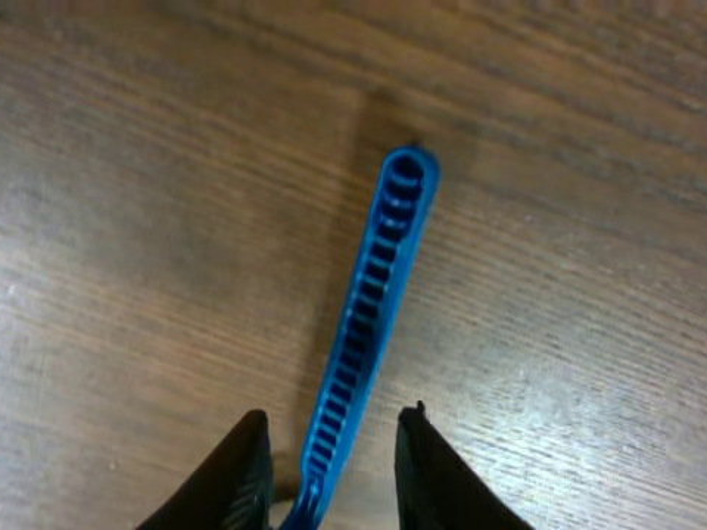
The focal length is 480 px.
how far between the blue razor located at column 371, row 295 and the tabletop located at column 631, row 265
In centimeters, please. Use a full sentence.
Measured point to point, the blue razor located at column 371, row 295 and the tabletop located at column 631, row 265 are 6.0 cm apart.
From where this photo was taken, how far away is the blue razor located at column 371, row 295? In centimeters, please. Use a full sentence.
The camera is separated from the blue razor located at column 371, row 295 by 10.8 cm.
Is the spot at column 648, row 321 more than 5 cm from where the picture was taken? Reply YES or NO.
YES
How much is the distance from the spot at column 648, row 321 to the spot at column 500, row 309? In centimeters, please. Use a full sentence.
Measured in 3D, the distance from the spot at column 648, row 321 to the spot at column 500, row 309 is 3.6 cm.
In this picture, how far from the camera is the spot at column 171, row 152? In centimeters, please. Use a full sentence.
The depth at the spot at column 171, row 152 is 10.0 cm.
